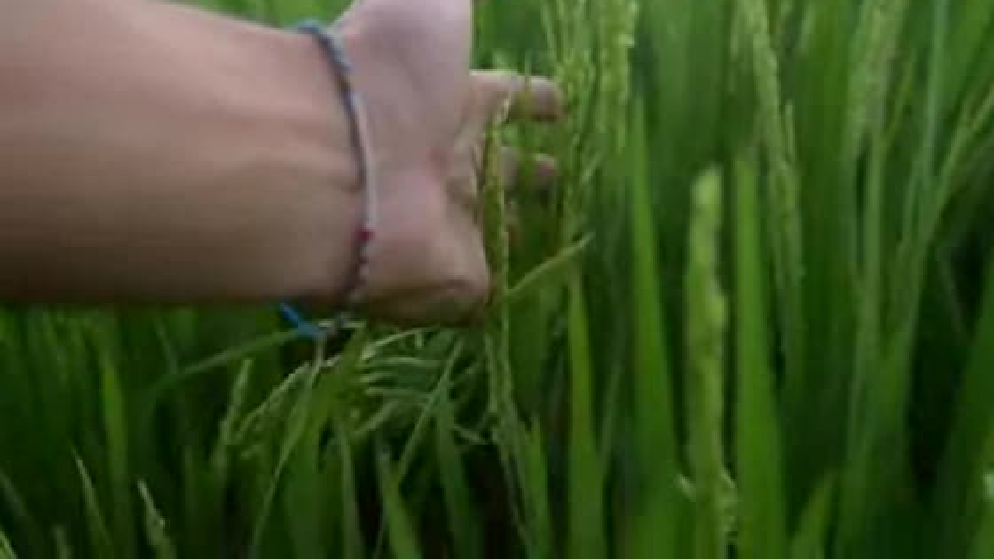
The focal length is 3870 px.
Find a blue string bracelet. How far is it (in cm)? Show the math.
Pixel: (366, 176)
Edges: (331, 31), (345, 322)
Size in pixels = sqrt((345 - 331)**2 + (322 - 31)**2) = 291 px
Physical size ~ 6.3 cm
Distance from the camera = focal length * physical size / size in pixels = 3870 * 6.3 / 291 = 83.8 cm
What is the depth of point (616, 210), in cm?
86.3
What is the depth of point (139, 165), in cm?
76.7
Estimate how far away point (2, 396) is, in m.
0.887
